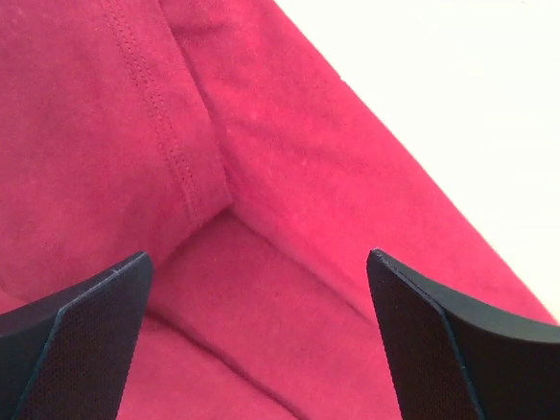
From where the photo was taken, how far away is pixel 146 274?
14.3 cm

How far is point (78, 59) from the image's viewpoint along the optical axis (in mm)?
165

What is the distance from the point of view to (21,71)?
0.522 feet

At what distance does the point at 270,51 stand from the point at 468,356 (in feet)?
0.545

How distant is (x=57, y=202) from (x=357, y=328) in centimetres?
18.1

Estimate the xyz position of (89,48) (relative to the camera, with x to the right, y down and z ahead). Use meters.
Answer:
(-0.086, -0.073, 0.166)

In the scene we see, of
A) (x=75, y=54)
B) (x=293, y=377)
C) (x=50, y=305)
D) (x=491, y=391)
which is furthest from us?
(x=293, y=377)

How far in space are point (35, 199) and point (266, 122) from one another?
0.114m

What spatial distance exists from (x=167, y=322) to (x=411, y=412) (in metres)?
0.132

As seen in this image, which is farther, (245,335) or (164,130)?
(245,335)

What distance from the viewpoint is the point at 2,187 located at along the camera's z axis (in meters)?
0.158

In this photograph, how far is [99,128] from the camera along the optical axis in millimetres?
170

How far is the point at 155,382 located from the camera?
0.198m

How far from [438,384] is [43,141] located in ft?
0.576

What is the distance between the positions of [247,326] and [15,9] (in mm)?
186

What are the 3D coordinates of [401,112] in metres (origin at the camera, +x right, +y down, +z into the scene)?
(0.074, -0.059, 0.230)

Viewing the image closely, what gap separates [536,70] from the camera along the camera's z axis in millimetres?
261

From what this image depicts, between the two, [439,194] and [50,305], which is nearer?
[50,305]

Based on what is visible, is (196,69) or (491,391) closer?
(491,391)

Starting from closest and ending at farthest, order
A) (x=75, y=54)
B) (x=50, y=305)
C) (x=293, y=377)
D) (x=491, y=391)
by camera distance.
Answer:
(x=491, y=391) < (x=50, y=305) < (x=75, y=54) < (x=293, y=377)

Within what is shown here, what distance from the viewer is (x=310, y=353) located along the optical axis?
227mm

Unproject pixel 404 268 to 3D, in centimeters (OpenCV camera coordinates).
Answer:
(4.0, 1.9, 12.3)

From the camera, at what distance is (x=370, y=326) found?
23.9cm
